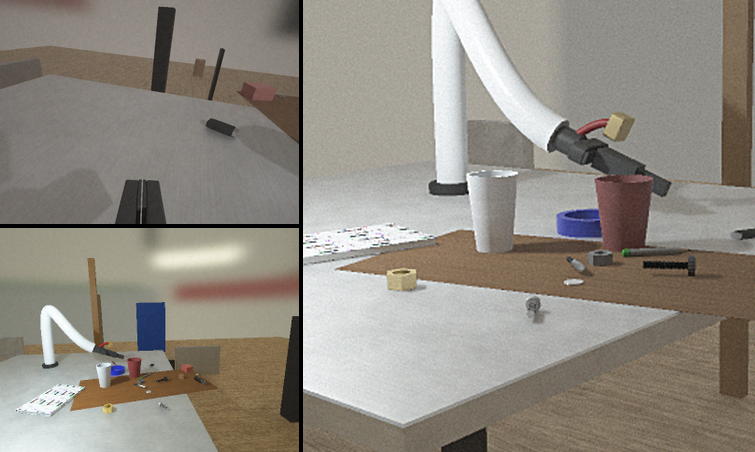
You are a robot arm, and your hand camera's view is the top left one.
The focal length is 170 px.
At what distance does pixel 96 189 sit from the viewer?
0.489 ft

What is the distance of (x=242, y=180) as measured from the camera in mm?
172

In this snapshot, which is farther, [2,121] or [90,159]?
[2,121]

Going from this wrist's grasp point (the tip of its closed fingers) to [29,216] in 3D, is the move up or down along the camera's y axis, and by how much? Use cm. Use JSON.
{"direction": "down", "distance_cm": 2.6}

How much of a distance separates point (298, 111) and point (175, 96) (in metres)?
0.246

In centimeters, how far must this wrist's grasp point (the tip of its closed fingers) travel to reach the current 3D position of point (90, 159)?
10.0

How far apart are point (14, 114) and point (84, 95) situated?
0.378 feet

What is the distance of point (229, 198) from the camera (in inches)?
6.01

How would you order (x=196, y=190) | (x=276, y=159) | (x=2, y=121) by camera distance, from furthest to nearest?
(x=2, y=121) > (x=276, y=159) > (x=196, y=190)

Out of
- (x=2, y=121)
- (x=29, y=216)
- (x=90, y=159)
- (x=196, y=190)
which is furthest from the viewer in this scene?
(x=2, y=121)

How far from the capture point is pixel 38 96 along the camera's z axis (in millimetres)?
311

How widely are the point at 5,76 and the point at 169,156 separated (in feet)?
5.303

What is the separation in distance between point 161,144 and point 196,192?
72 mm

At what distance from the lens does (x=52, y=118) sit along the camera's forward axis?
0.816ft

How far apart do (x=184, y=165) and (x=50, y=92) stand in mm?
286

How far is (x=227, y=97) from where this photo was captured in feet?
7.648

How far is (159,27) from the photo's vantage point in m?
1.324

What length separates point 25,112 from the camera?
0.257 meters

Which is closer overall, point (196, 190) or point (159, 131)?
point (196, 190)

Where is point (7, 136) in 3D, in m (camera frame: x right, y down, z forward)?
(-0.165, 0.029, 0.203)

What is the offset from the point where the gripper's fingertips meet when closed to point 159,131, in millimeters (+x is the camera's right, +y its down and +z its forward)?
(18, -22, 141)

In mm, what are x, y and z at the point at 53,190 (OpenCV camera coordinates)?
(-80, 65, 145)

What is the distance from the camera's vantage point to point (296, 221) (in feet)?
0.452

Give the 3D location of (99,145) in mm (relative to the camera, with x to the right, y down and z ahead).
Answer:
(-58, 39, 202)

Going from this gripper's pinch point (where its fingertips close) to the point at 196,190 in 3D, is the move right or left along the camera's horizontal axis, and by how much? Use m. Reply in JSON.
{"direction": "right", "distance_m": 0.047}

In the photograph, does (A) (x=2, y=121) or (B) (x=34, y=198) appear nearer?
(B) (x=34, y=198)

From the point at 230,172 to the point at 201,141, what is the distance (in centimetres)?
5.7
